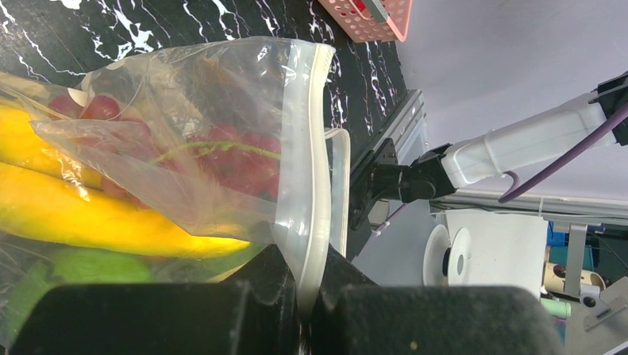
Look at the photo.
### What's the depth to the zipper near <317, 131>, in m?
0.101 meters.

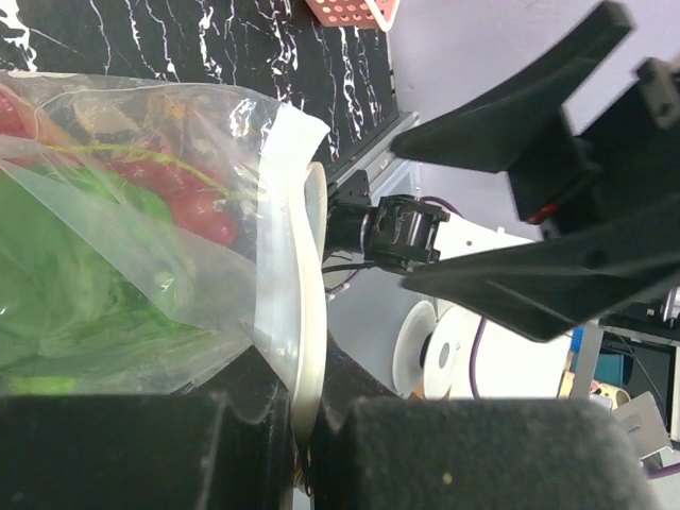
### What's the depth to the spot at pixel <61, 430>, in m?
0.031 meters.

